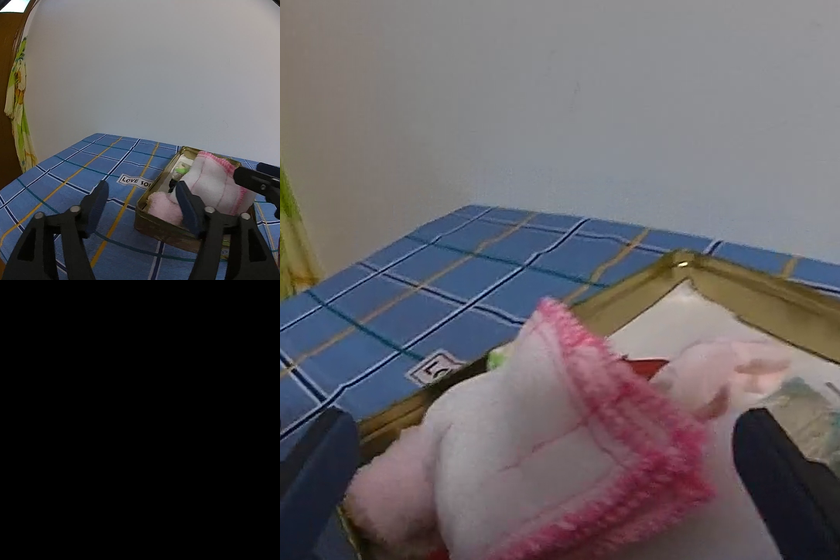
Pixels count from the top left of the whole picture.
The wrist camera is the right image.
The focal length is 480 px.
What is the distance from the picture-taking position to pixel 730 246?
16.50 inches

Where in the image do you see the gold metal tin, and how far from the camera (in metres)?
[813, 301], 0.256 metres

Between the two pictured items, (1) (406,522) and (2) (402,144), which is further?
(2) (402,144)

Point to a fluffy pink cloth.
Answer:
[395,495]

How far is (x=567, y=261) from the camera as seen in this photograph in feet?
1.42

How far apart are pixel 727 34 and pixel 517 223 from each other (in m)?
0.30

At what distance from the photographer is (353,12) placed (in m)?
0.59

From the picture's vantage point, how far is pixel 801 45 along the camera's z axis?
0.30 meters

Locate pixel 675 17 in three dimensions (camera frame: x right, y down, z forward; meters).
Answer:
(0.100, -0.222, 0.350)

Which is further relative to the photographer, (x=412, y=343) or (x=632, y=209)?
(x=632, y=209)

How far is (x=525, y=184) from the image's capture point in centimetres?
55.3

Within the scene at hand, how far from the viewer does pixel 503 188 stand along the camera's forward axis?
1.900 feet

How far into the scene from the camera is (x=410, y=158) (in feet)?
2.20

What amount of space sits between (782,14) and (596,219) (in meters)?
0.29

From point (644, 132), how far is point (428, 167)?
1.162 ft

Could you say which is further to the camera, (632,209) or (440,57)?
(440,57)

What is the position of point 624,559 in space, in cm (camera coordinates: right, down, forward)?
(2.1, 8.7, 12.9)

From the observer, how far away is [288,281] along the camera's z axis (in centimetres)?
112.7

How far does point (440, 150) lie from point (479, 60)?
0.521ft
